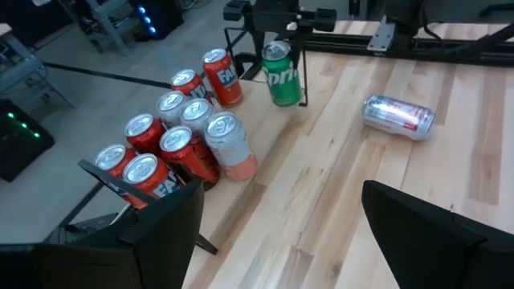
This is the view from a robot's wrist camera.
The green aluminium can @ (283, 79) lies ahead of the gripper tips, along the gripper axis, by 40 centimeters.
